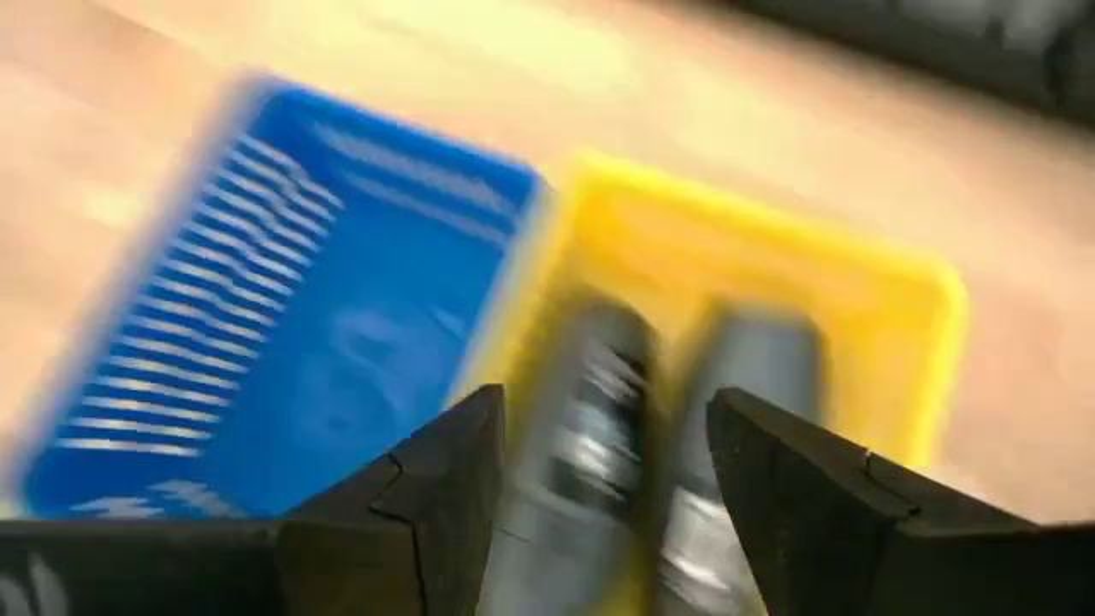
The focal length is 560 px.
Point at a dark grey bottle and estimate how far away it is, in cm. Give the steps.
Position in the image: (560, 533)
Opposite edges: (518, 451), (638, 481)
Apparent size = sqrt((638 - 518)^2 + (481 - 451)^2) = 124 px
True size ≈ 3.6 cm
Distance from the camera = focal length * true size / apparent size = 560 * 3.6 / 124 = 16.3 cm
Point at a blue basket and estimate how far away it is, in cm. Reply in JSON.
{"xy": [291, 332], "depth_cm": 22.6}
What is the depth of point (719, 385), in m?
0.161
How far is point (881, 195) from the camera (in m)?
0.213
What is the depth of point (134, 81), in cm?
28.1
